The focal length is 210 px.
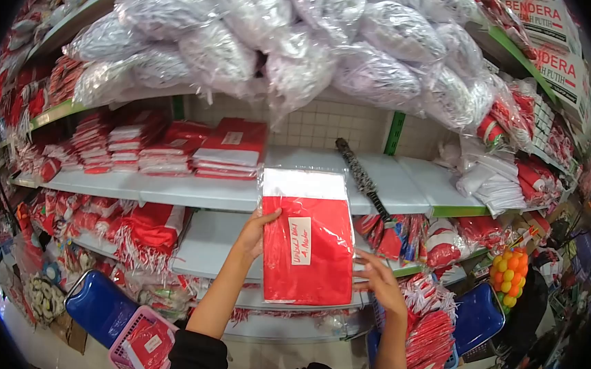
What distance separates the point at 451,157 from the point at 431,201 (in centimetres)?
41.4

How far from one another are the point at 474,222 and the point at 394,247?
0.52 m

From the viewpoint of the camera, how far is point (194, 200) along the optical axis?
49.9 centimetres

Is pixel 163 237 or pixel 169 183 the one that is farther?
pixel 163 237

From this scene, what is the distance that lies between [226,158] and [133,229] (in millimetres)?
512

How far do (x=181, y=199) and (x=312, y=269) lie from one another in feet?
1.22

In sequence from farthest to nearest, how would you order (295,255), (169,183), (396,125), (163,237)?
(396,125)
(163,237)
(169,183)
(295,255)

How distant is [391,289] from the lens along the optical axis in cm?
31.7

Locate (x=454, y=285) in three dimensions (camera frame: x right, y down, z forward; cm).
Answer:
(107.2, 69.4, 100.3)

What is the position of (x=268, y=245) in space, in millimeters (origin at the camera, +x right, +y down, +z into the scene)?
(-53, 122, 409)

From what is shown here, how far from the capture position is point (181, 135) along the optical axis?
647 millimetres

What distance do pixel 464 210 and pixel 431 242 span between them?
24.8cm

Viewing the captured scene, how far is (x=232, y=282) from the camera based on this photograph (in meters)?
0.35

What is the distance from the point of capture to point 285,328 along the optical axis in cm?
108.1

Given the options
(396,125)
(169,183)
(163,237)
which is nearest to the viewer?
(169,183)

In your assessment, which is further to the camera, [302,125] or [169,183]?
[302,125]

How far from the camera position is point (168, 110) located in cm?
67.6

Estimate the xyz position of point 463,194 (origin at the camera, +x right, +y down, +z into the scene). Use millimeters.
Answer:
(645, 44, 624)

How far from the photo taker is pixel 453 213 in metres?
0.58

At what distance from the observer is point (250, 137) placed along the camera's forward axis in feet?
2.12

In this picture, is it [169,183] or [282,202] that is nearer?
[282,202]

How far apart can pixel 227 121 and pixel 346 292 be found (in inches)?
27.41

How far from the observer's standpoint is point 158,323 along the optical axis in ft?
2.15
